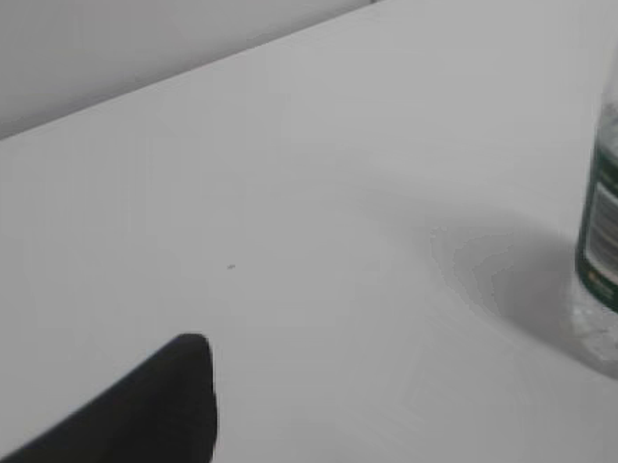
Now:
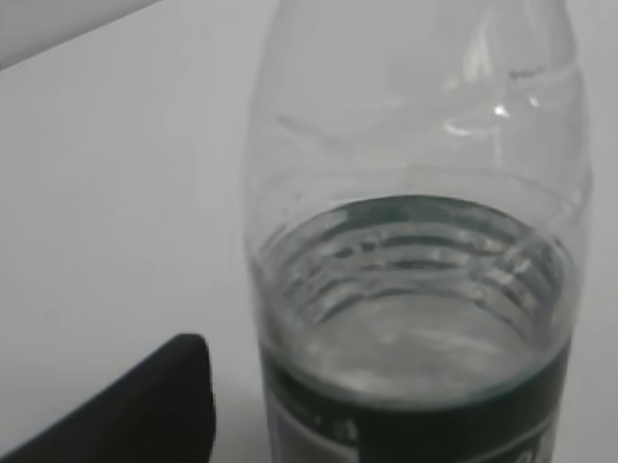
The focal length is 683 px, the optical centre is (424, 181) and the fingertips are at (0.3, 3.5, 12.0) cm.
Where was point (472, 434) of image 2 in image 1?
out of view
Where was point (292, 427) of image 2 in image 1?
[609, 200]
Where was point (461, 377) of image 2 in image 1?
out of view
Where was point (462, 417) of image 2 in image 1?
out of view
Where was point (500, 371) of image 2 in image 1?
out of view
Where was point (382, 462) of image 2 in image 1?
out of view
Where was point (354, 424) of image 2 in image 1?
out of view
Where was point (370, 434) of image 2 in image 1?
out of view
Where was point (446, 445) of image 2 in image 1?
out of view
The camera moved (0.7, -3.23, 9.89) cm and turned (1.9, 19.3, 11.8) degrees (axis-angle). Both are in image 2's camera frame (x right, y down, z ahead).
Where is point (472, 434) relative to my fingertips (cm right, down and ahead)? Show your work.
Same point in image 1: out of view, so can't triangulate
Estimated depth ≈ 10.8 cm
Right of the camera = (x − centre x) × depth / focal length = (472 − 424) × 10.8 / 683 = 0.8 cm
Down from the camera = (y − centre y) × depth / focal length = (434 − 181) × 10.8 / 683 = 4.0 cm
From the fingertips = (right, down, depth) − fingertips = (0.8, 4.0, 10.8) − (0.3, 3.5, 12.0) = (0.5, 0.5, -1.2) cm
If I closed now, would that point be between the fingertips? yes
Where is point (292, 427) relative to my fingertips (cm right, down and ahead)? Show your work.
Same point in image 1: (609, 200)
Lens distortion: small
Without the rotation = (609, 200) rotated by (-1.9, -19.3, -11.8) degrees = (378, 208)
Disparity in y = 208 − 427 = -219 px
Pixels from centre = 208 − 181 = 27 px
Depth = (focal length × move down − pixels from centre × move ahead) / disparity = (683 × (-3.23) − 27 × 9.89) / (-219) = (-2206.09 − 267.03) / (-219) = -2473.12 / (-219) = 11.3 cm
Right of the camera = (x − centre x) × depth / focal length = (292 − 424) × 11.3 / 683 = -2.2 cm
Down from the camera = (y − centre y) × depth / focal length = (427 − 181) × 11.3 / 683 = 4.1 cm
From the fingertips = (right, down, depth) − fingertips = (-2.2, 4.1, 11.3) − (0.3, 3.5, 12.0) = (-2.5, 0.6, -0.7) cm
If I closed now, would that point be between the fingertips? maybe
